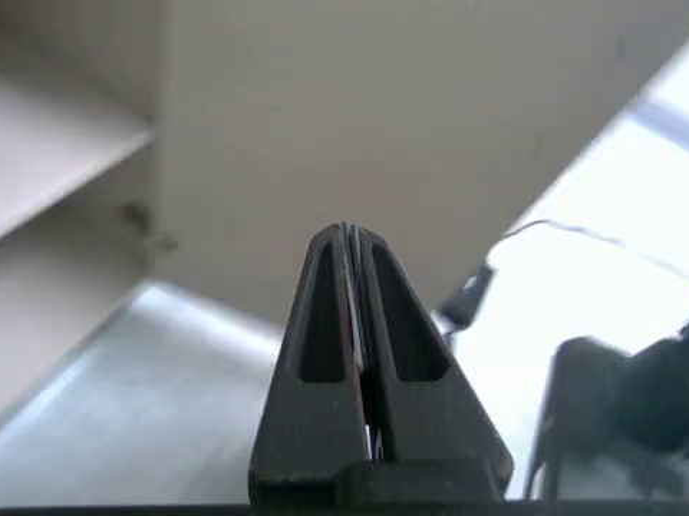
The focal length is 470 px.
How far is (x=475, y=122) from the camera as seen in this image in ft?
1.315

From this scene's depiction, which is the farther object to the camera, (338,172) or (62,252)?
(62,252)

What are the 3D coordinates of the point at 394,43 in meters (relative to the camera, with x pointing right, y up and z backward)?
(0.038, 0.171, -0.374)

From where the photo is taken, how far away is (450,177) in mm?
444

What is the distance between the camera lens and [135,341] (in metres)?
0.744

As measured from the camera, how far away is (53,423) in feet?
2.081

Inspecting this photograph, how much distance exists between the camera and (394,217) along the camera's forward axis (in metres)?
0.493

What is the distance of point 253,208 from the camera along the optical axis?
0.538m

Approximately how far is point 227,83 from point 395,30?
16.8 cm

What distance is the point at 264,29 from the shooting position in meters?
0.396

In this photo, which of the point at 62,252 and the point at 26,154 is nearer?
the point at 26,154

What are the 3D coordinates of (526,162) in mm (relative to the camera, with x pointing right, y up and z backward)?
(157, 83, -415)

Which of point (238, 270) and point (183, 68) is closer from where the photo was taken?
point (183, 68)

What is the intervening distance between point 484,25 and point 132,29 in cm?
32.7

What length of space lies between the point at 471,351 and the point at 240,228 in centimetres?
64.9

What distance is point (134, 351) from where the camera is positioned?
735 mm

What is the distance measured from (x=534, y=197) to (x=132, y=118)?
0.426m

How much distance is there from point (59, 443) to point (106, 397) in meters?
0.086

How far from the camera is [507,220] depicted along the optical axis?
46.3cm

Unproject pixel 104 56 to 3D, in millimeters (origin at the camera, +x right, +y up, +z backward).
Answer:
(-255, 214, -475)

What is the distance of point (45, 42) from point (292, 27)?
1.029 feet
